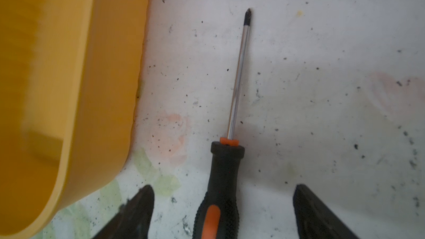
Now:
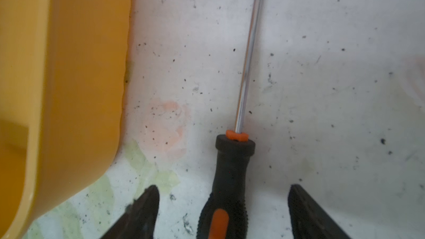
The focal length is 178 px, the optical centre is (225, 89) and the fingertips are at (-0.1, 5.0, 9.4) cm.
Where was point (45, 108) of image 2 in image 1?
[79, 114]
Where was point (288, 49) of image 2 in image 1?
[272, 69]
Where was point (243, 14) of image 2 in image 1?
[235, 40]
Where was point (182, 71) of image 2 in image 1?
[184, 87]
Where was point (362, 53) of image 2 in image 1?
[333, 71]
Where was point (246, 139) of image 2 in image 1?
[236, 144]
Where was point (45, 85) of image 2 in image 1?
[80, 96]
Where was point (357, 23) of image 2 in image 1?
[327, 47]
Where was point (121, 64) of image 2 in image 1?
[134, 82]
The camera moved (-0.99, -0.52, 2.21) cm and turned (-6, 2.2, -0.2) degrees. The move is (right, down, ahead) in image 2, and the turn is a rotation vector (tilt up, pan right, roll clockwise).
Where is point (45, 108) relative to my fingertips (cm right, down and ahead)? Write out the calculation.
Same point in image 1: (79, 114)
Lens distortion: small
With the camera's turn undone = (79, 114) rotated by (6, -2.2, 0.2) degrees = (69, 95)
Parallax in x = 69 - 45 = 24 px
Pixels from centre = 69 - 225 = -156 px
Depth = (focal length * move right - pixels from centre * move ahead) / parallax = (178 * (-0.99) - (-156) * 2.21) / 24 = (-176.22 - (-344.76)) / 24 = 168.54 / 24 = 7.0 cm
Right of the camera = (x - centre x) * depth / focal length = (45 - 225) * 7.0 / 178 = -7.1 cm
Down from the camera = (y - centre y) * depth / focal length = (108 - 89) * 7.0 / 178 = 0.7 cm
Offset = (right, down, depth) - fingertips = (-7.1, 0.7, 7.0) - (-0.1, 5.0, 9.4) = (-7.0, -4.3, -2.4) cm
Between the fingers? no
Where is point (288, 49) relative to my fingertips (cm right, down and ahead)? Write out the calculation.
Same point in image 1: (272, 69)
Lens distortion: small
With the camera's turn undone = (272, 69) rotated by (6, -2.2, 0.2) degrees = (266, 50)
Parallax in x = 266 - 288 = -22 px
Pixels from centre = 266 - 225 = 41 px
Depth = (focal length * move right - pixels from centre * move ahead) / parallax = (178 * (-0.99) - 41 * 2.21) / (-22) = (-176.22 - 90.61) / (-22) = -266.83 / (-22) = 12.1 cm
Right of the camera = (x - centre x) * depth / focal length = (288 - 225) * 12.1 / 178 = 4.3 cm
Down from the camera = (y - centre y) * depth / focal length = (49 - 89) * 12.1 / 178 = -2.7 cm
Offset = (right, down, depth) - fingertips = (4.3, -2.7, 12.1) - (-0.1, 5.0, 9.4) = (4.4, -7.7, 2.7) cm
Between the fingers? no
